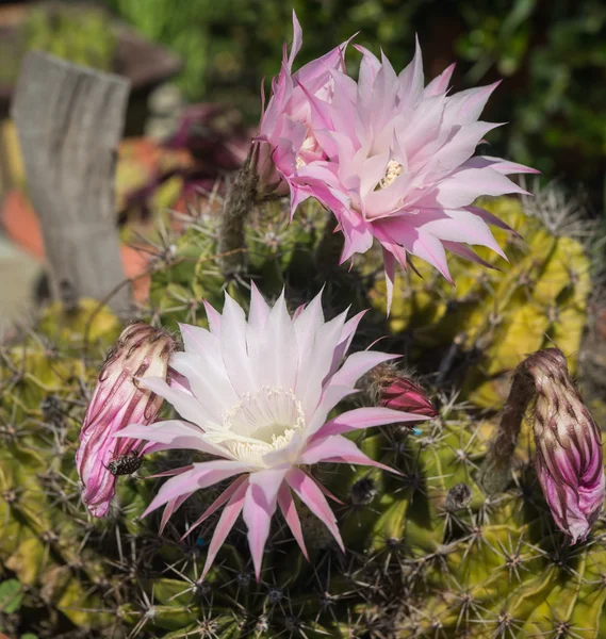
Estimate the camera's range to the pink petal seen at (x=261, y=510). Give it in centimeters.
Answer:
Maybe 36.2 centimeters.
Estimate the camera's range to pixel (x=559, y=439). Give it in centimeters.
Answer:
Maybe 39.4 centimeters.
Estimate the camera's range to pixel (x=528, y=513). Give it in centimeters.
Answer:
Maybe 47.2 centimeters.
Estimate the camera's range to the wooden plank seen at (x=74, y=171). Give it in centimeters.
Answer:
Maybe 70.1 centimeters.
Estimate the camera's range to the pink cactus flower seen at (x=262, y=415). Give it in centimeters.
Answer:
Maybe 41.1 centimeters.
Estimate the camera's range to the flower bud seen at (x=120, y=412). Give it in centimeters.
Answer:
Maybe 38.8 centimeters.
